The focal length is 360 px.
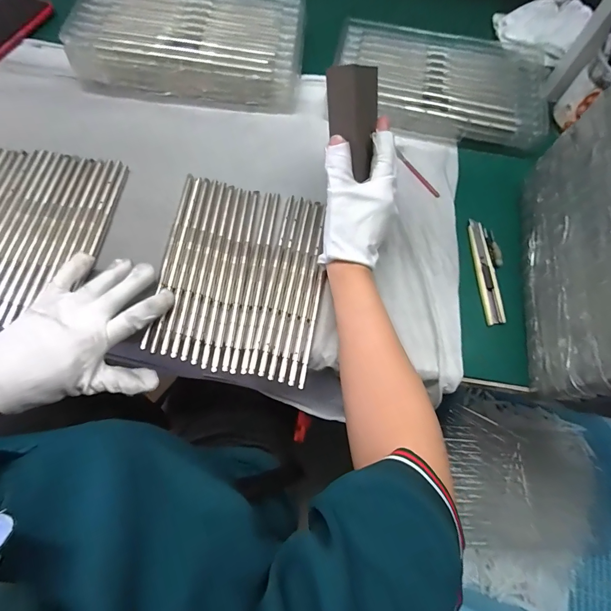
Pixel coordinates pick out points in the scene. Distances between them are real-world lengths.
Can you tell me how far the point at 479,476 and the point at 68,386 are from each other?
0.563 m

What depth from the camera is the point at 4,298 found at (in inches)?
14.00

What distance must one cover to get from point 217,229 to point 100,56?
267mm

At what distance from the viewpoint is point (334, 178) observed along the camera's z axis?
0.327m

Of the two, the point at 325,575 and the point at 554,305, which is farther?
the point at 554,305

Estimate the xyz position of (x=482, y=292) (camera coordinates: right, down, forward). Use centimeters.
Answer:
(19.3, -1.4, 39.3)

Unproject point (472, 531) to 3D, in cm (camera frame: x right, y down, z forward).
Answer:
(24.1, 32.6, 52.1)

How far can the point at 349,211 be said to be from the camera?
1.084 feet

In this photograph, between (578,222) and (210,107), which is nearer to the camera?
(578,222)

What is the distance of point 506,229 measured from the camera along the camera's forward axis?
1.487 ft

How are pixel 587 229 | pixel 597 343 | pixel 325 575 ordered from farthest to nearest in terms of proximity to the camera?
pixel 587 229 > pixel 597 343 > pixel 325 575

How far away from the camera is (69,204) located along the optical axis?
401 mm

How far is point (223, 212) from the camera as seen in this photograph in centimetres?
41.2

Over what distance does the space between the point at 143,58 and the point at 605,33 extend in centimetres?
54.1

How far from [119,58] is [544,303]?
0.553m

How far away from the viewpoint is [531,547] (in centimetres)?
52.9

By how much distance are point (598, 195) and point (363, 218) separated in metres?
0.201

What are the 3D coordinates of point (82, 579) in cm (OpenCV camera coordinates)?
(-9.8, 12.1, 16.0)

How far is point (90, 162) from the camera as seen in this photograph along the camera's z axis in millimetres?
429

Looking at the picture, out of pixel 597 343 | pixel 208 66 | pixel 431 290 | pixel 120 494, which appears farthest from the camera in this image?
pixel 208 66

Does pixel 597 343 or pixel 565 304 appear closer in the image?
pixel 597 343

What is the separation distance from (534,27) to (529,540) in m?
0.743

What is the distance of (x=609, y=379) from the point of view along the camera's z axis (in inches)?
10.72
